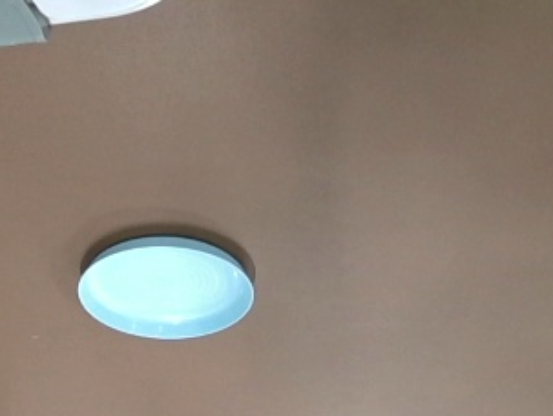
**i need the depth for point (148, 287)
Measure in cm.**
It's 73.6 centimeters away.

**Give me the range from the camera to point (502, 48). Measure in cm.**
The camera is 52.5 centimeters from point (502, 48).

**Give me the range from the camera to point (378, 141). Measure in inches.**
About 23.3 inches.

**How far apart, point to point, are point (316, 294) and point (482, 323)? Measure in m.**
Estimated: 0.210 meters.

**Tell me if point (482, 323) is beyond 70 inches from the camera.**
no

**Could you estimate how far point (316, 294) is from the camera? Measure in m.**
Estimated at 0.769 meters.

